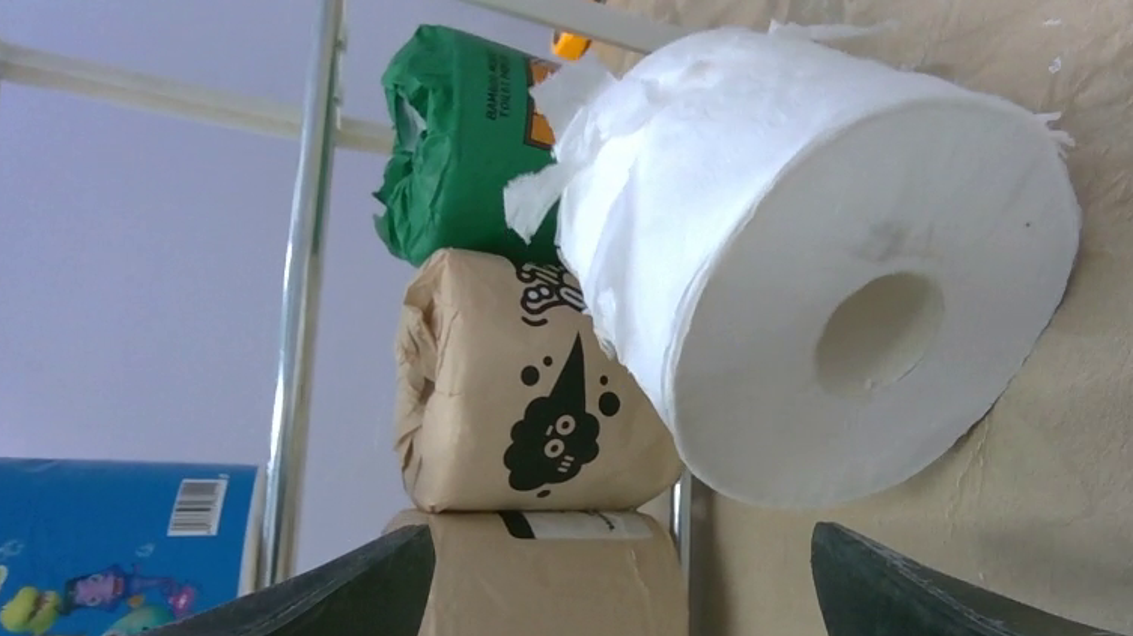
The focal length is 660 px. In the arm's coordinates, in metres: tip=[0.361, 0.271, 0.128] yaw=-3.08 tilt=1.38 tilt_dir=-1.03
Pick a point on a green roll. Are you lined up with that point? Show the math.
Green roll: at (471, 128)
Going straight down, the gripper lands at: (977, 538)
Error right in the image ≈ -0.083 m
Error up in the image ≈ 0.162 m
Image right, in the arm's axes = (cos(yaw), sin(yaw)) = (cos(-3.08), sin(-3.08)) = (-0.998, -0.062)
Image up, in the arm's axes = (-sin(yaw), cos(yaw)) = (0.062, -0.998)
Move = error right * image right + error up * image up = -0.083 * (-0.998, -0.062) + 0.162 * (0.062, -0.998) = (0.093, -0.157) m
Goal = tip + move = (0.361, 0.271) + (0.093, -0.157) = (0.454, 0.114) m
Length of the move = sqrt(0.093^2 + (-0.157)^2) = 0.182 m
Lined up (within 0.02 m)? 0.182 >= 0.02, so no
